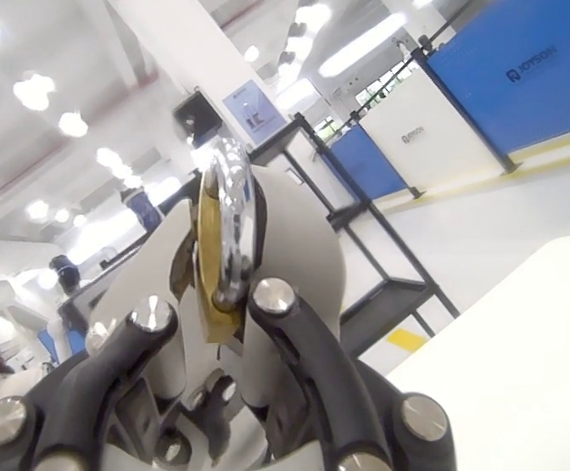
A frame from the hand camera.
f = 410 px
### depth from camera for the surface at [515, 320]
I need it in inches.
22.2 inches from the camera.

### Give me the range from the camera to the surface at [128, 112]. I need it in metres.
5.724 metres from the camera.

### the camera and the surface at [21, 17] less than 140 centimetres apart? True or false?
False.

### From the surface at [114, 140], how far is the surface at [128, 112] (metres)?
I get 0.472 metres.

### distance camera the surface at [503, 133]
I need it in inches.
Roughly 115.8 inches.

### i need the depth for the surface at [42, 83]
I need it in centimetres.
Depth: 413.9 centimetres.

